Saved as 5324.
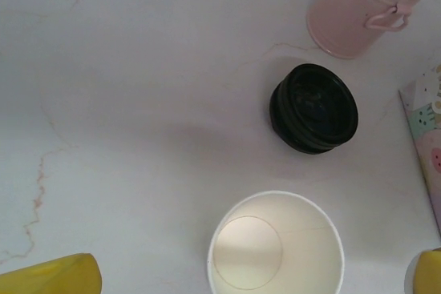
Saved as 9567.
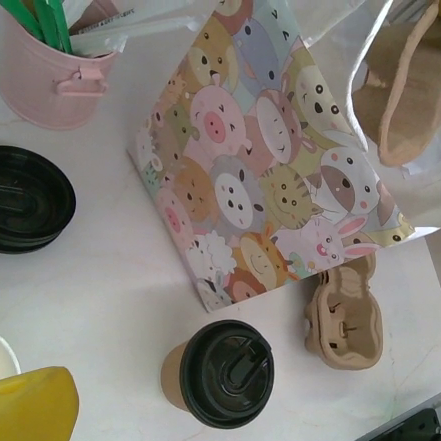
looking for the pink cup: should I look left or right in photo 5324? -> Right.
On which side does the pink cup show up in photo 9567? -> Left.
